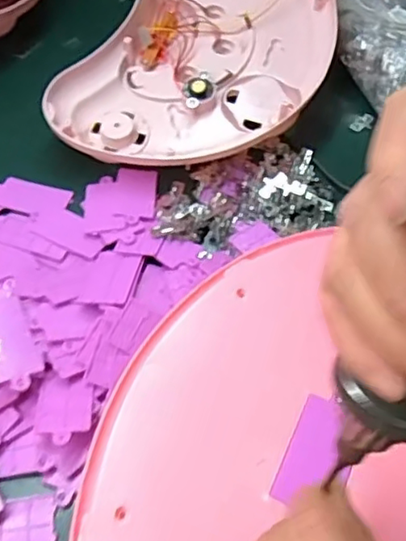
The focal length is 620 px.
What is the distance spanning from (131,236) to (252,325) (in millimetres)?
147

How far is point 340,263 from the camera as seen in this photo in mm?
192

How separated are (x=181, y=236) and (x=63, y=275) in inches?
3.74

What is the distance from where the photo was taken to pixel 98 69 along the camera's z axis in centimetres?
55.9

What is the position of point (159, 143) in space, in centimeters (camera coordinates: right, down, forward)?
(-3.9, -11.4, 54.5)

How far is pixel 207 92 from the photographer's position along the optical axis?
0.553 metres

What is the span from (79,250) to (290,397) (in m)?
0.211

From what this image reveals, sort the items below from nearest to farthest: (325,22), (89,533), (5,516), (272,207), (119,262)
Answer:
1. (89,533)
2. (5,516)
3. (119,262)
4. (272,207)
5. (325,22)

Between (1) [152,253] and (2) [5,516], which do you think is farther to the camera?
(1) [152,253]

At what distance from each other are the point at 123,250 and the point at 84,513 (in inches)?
8.08

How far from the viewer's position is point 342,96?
0.639 metres

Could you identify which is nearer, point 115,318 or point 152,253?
point 115,318

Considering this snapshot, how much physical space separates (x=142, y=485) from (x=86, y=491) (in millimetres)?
28

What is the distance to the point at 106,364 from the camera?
42.2 cm

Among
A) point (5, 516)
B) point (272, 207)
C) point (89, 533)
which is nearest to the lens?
point (89, 533)

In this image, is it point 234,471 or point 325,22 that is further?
point 325,22

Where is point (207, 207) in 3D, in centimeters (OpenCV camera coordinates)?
(0.4, -5.4, 52.0)

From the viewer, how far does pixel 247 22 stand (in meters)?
0.602

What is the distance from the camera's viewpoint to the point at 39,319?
434 mm

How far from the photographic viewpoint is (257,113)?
55.7 centimetres

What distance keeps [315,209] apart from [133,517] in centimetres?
29.0

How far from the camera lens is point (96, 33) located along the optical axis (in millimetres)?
669

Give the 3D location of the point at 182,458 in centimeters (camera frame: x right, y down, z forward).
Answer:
(-1.0, 9.5, 33.9)
